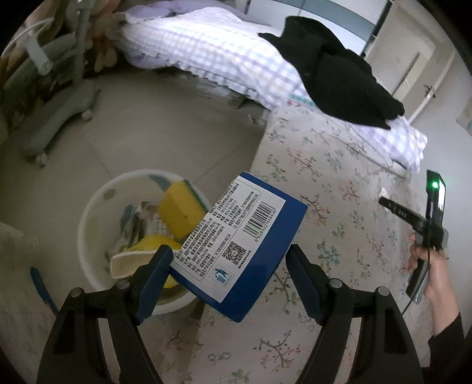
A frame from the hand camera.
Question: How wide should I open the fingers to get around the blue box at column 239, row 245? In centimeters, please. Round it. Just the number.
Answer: 5

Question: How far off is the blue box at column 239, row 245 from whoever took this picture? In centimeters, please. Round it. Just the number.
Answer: 10

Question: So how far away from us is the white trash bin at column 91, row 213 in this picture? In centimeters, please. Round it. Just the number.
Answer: 18

